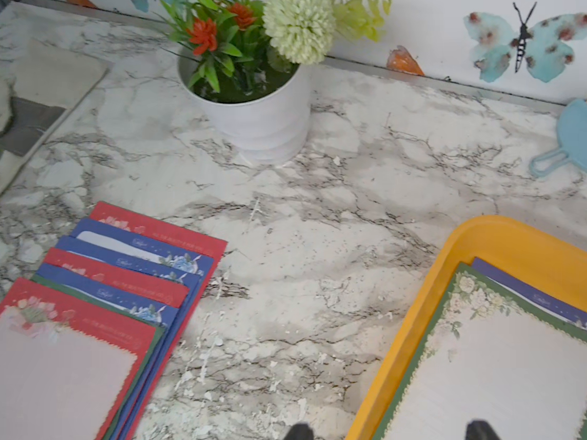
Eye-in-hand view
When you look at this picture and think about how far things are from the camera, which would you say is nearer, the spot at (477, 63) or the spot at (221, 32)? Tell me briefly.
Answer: Pretty sure it's the spot at (221, 32).
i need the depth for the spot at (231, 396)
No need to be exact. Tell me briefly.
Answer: About 14 inches from the camera.
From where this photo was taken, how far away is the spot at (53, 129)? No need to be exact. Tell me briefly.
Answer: About 22 inches.
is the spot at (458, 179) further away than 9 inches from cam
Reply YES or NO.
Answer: YES
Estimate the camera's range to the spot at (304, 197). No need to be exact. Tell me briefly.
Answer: Close to 17 inches.
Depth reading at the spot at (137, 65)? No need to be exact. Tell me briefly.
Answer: Looks like 23 inches.
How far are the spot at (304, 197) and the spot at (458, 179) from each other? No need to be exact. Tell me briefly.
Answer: About 7 inches, straight-line.
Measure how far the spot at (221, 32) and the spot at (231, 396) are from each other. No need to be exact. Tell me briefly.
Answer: Roughly 12 inches.
